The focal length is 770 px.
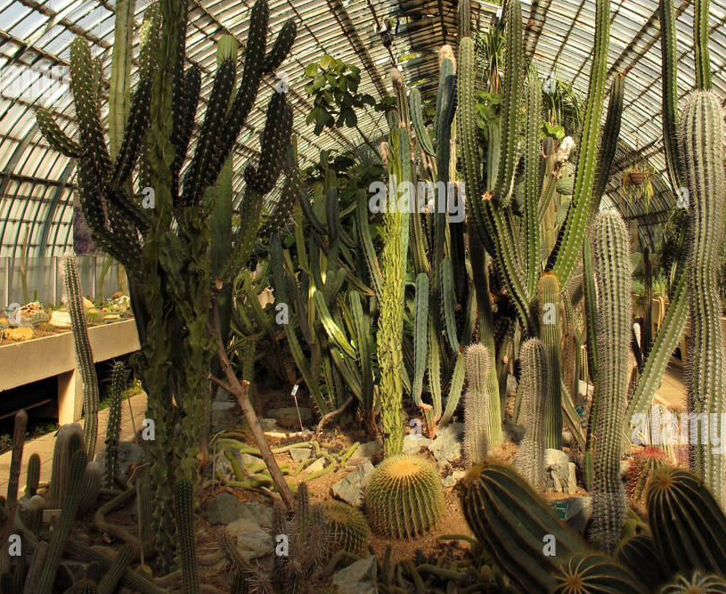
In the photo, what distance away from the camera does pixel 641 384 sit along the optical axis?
14.8ft

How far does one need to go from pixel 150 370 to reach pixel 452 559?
6.25ft

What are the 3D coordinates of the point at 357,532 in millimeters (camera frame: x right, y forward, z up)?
(-22, 4389, -1290)

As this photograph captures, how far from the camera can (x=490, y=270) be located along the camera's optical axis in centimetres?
641

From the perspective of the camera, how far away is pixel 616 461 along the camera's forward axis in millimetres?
3841

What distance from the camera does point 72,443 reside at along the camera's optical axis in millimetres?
4390

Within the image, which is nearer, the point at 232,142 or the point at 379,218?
the point at 232,142

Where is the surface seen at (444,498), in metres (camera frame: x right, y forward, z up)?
(0.52, 4.97, -1.27)

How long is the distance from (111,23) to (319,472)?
531 inches

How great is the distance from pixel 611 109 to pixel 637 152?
19.8m

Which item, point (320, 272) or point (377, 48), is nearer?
point (320, 272)

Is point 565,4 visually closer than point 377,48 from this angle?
Yes

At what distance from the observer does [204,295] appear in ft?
12.3

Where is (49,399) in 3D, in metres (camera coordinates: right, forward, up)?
(-4.38, 11.35, -1.42)

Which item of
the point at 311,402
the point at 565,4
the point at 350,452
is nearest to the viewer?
the point at 350,452

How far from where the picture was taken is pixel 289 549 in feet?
12.7

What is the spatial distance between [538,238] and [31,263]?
17.5m

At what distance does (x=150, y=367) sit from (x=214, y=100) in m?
1.34

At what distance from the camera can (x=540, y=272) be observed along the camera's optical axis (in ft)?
17.2

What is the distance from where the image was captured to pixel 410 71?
98.5 ft

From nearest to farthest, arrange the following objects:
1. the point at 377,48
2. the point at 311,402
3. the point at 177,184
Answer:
the point at 177,184 → the point at 311,402 → the point at 377,48

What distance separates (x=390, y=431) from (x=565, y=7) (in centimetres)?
1709

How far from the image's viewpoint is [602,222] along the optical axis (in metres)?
4.00
